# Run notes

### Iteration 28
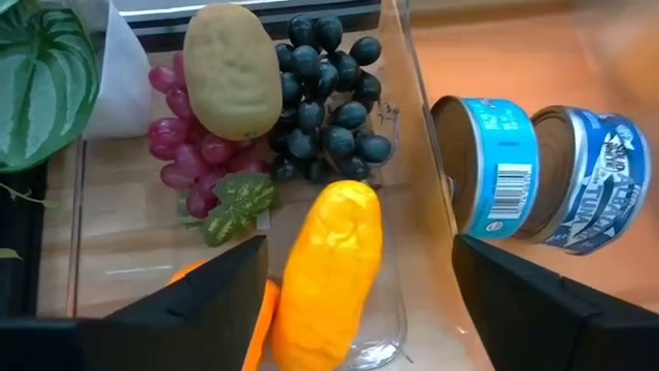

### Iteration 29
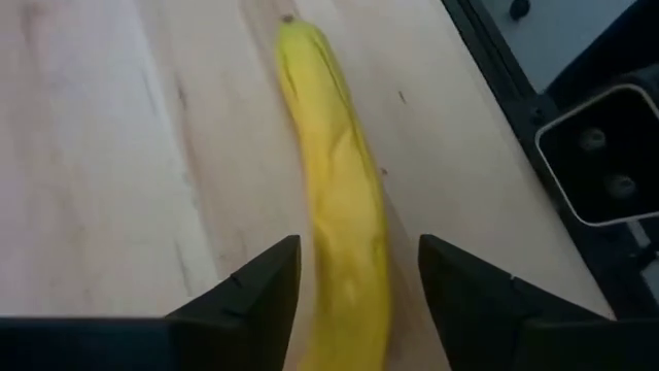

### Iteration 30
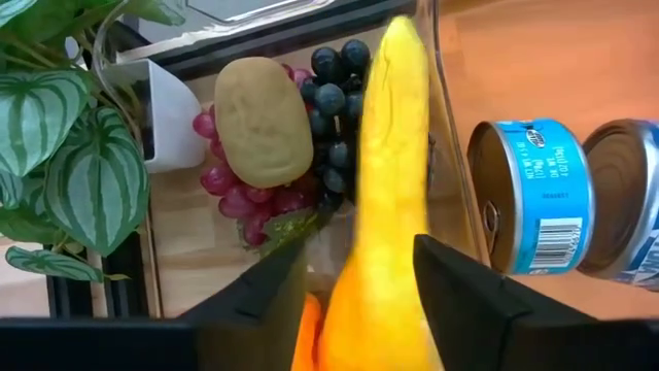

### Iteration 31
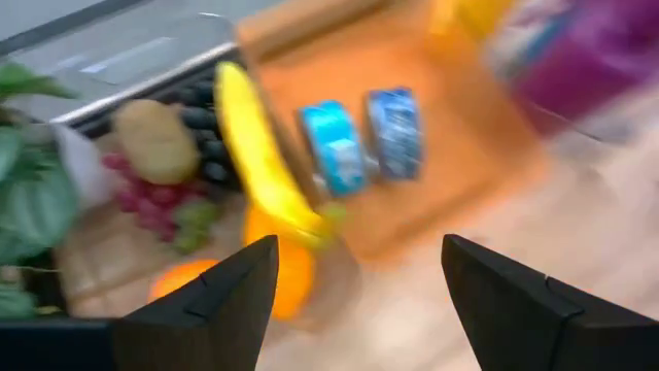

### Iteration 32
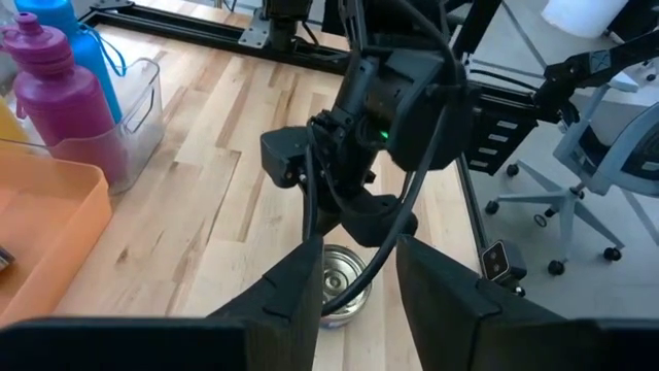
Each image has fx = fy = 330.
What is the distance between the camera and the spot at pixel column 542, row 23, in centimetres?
378.3 centimetres

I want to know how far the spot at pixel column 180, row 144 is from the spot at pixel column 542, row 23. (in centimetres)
459.8 centimetres

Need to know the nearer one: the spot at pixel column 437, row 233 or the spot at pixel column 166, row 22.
The spot at pixel column 437, row 233

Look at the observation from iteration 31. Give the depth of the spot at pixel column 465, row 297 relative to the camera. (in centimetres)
9.2 centimetres

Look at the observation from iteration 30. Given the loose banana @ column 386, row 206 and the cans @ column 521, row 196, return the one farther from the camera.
The loose banana

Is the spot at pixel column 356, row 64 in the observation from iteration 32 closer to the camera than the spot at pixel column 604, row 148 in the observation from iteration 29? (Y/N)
N

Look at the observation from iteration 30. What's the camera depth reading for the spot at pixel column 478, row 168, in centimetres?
18.7 centimetres

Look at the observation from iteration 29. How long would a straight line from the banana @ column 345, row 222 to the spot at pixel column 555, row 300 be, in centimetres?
5.4 centimetres

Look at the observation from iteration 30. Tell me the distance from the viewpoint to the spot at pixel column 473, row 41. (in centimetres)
23.2 centimetres

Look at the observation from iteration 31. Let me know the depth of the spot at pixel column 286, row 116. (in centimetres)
35.4 centimetres

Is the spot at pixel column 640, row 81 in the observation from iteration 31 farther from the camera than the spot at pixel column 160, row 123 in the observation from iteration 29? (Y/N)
Y

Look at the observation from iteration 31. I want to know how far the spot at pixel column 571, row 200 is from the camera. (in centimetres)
33.6 centimetres

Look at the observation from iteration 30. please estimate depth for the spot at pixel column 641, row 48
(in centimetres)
21.1 centimetres

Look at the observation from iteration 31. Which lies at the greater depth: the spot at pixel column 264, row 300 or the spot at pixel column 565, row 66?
The spot at pixel column 565, row 66

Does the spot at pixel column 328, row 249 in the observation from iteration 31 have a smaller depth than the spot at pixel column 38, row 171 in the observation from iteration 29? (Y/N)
N

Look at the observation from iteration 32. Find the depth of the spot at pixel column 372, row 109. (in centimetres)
26.0 centimetres

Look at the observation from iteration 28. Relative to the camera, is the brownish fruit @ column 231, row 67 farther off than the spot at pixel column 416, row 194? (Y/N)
N

